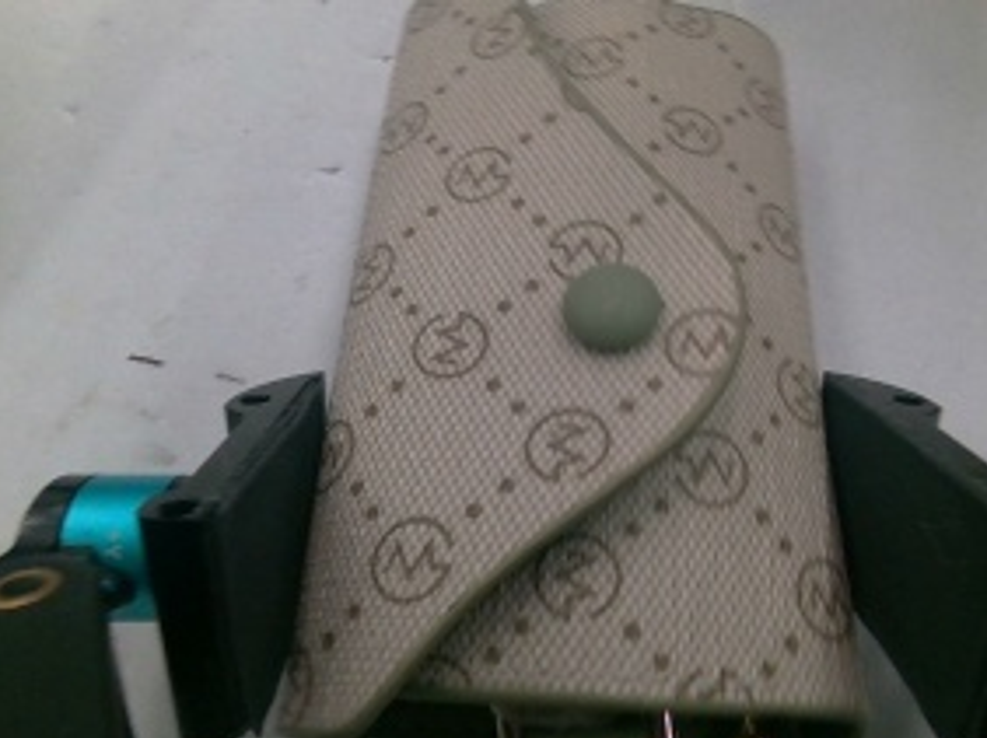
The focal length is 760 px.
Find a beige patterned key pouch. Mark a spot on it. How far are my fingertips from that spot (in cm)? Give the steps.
Where the fingertips would meet: pixel (569, 470), depth ≈ 11.4 cm
Beige patterned key pouch: pixel (572, 554), depth ≈ 7.6 cm
Forward = object depth − fingertip depth = 7.6 − 11.4 = -3.8 cm
Right of the fingertips ≈ -0.3 cm
Down from the fingertips ≈ 0.6 cm
Straight-line distance = √(forward² + right² + down²) = √((-3.8)² + (-0.3)² + 0.6²) = 3.9 cm
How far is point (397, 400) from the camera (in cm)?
8.3
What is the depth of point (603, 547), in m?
0.08
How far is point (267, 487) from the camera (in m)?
0.07
